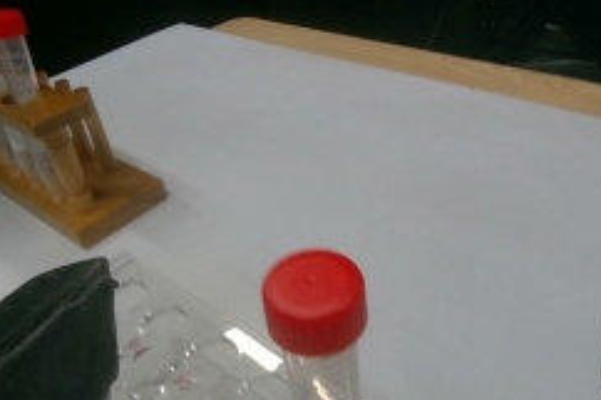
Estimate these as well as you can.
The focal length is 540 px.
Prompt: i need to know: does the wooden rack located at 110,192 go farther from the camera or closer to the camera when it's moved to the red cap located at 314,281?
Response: Closer.

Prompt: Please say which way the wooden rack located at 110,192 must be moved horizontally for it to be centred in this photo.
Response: Right.

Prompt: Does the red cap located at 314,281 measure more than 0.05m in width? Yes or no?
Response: No.

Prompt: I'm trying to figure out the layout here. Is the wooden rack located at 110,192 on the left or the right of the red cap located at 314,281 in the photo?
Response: Left.

